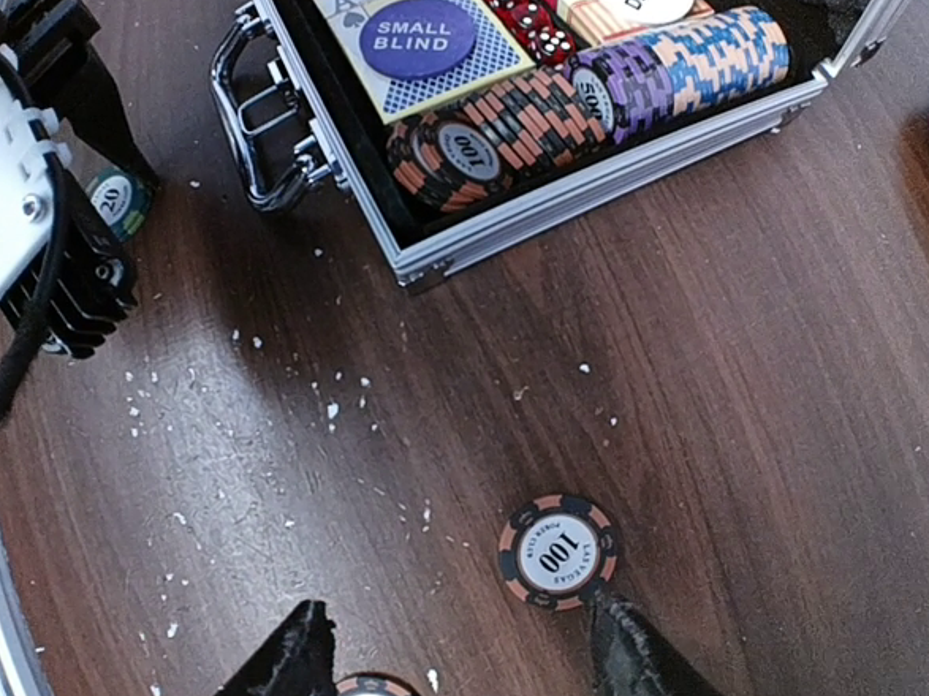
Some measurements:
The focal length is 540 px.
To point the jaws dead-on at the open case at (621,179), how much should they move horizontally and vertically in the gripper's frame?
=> The alignment correction needed for the open case at (621,179) in gripper coordinates is 5.7 centimeters to the right and 6.7 centimeters up.
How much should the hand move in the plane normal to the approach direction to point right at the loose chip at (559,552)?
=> You'd move 3.3 centimeters to the right and 4.5 centimeters down.
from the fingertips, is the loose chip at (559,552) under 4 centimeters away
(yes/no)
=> No
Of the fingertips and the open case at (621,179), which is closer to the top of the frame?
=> The open case at (621,179) is closer to the top edge than the fingertips.
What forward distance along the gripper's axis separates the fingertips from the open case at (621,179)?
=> The open case at (621,179): 12.4 centimeters.
